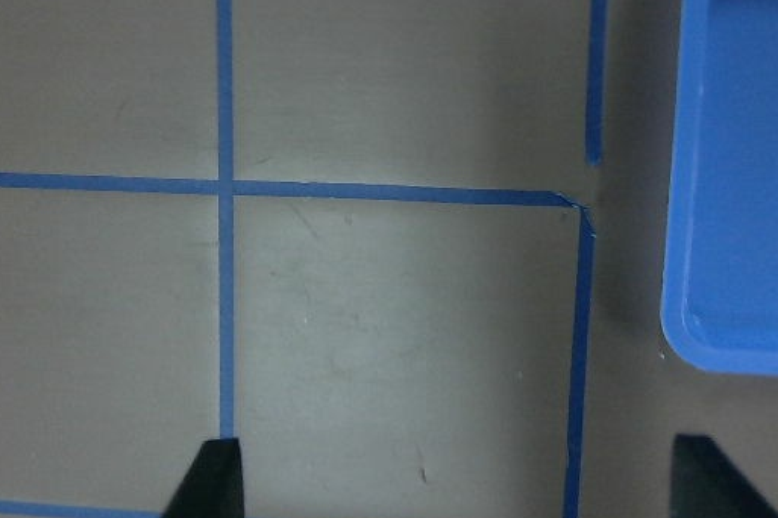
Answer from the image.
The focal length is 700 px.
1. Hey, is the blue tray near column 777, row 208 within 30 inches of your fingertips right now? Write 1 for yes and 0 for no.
1
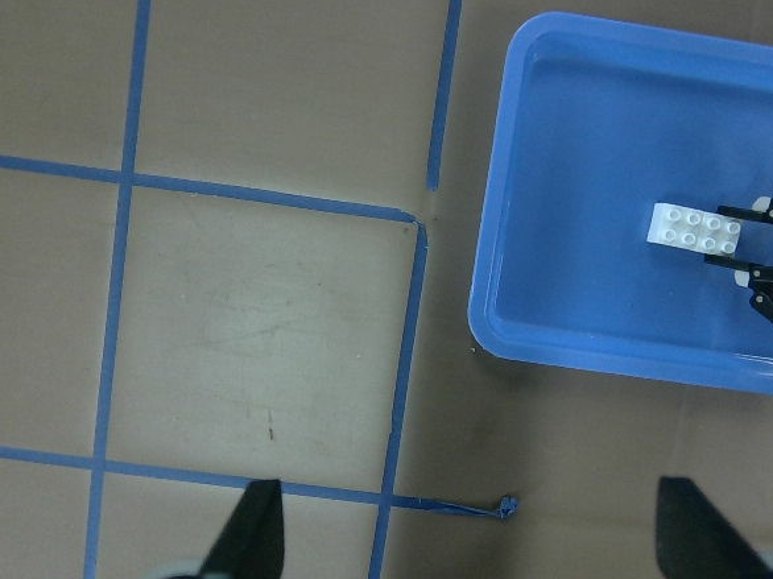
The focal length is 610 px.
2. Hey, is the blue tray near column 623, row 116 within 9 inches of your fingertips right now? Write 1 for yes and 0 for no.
0
